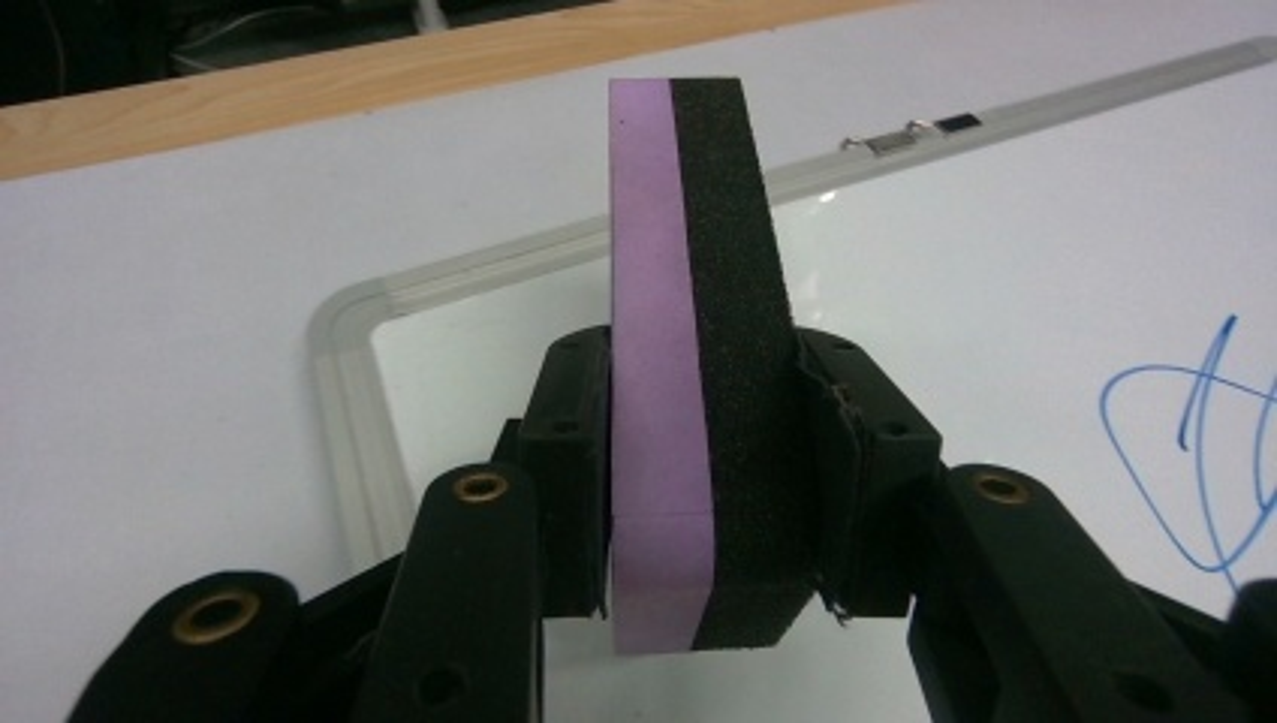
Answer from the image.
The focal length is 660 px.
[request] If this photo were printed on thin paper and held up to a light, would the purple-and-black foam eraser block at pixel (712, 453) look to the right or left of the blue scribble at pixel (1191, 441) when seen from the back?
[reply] Right.
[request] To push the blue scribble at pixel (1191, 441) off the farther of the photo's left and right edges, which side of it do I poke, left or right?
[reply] Right.
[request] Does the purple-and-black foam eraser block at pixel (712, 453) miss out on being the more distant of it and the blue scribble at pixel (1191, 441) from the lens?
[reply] Yes.
